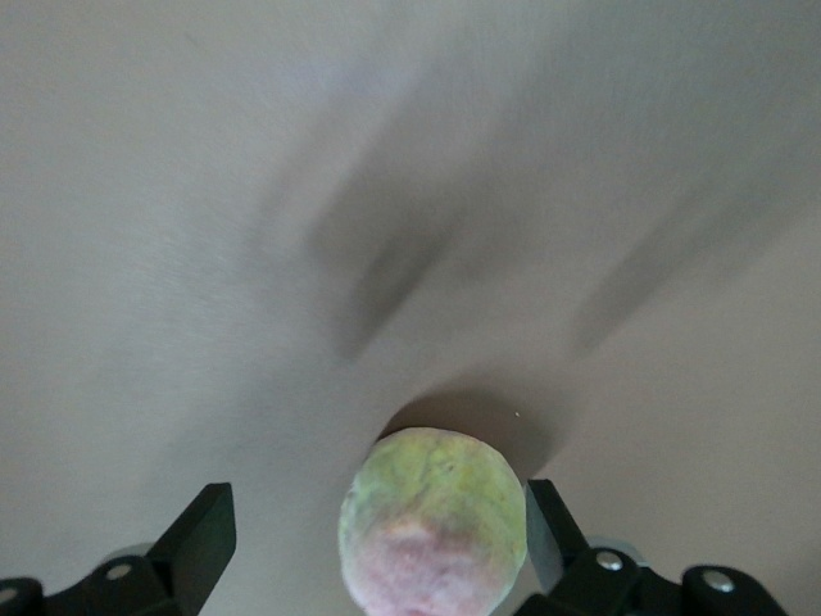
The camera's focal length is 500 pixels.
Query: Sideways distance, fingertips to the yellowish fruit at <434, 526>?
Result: right by 1.9cm
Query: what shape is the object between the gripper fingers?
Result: it's rounded, kind of like an egg.
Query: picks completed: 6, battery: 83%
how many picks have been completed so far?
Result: 6 picks
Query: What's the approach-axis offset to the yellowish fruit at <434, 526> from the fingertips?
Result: 1.8cm
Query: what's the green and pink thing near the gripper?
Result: it looks like a piece of fruit, maybe a mango or a peach.
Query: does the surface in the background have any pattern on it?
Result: no, it's a plain pale surface with just some soft shadows across it.
